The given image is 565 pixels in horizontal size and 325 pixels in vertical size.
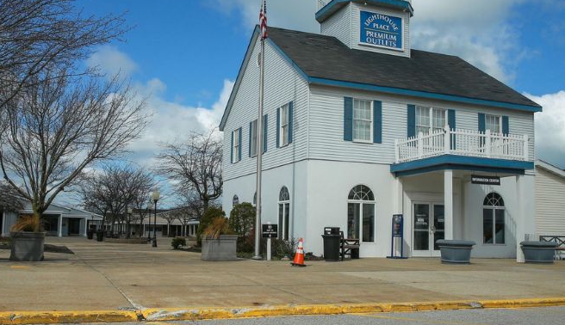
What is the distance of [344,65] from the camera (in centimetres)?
2370

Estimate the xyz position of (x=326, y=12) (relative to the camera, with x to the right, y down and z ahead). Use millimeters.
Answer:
(2067, -6998, 28218)

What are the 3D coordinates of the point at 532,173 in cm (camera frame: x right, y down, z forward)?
(1041, 45, 2526)

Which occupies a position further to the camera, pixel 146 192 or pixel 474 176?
pixel 146 192

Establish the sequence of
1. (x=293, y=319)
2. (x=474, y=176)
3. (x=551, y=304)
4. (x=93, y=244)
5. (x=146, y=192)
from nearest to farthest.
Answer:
(x=293, y=319) → (x=551, y=304) → (x=474, y=176) → (x=93, y=244) → (x=146, y=192)

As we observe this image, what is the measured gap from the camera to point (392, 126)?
23061 mm

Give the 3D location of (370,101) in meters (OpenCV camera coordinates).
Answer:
(3.32, -2.31, 22.82)

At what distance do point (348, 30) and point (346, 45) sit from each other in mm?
692

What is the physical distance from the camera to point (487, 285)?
41.9ft

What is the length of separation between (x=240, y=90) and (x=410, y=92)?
9.83 metres

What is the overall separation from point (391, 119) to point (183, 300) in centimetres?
1515

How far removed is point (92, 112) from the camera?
2427 centimetres

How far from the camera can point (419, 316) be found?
912 cm

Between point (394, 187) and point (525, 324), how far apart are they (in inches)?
561

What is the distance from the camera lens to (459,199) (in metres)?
23.9

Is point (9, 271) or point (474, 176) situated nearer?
point (9, 271)

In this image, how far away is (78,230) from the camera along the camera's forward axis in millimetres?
77392

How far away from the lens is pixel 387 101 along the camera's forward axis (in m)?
23.0

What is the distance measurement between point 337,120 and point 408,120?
310 cm

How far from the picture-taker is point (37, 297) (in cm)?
932

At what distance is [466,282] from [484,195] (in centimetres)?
1162

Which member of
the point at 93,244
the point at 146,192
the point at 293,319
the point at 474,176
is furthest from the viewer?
the point at 146,192

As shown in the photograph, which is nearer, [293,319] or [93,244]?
[293,319]
